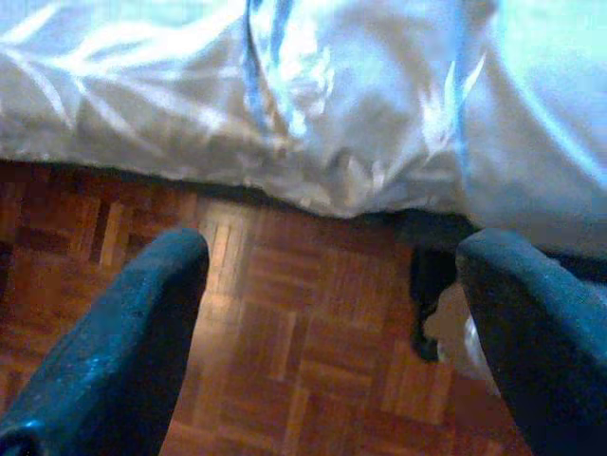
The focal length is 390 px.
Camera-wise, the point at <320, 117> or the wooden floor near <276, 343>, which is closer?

the point at <320, 117>

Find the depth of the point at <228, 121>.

234 mm

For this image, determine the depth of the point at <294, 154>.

243 mm

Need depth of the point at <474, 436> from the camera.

642 mm

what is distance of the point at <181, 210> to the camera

704 mm

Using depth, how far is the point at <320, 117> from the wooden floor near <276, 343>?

545 mm

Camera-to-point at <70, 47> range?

247 mm

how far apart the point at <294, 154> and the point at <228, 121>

45 mm

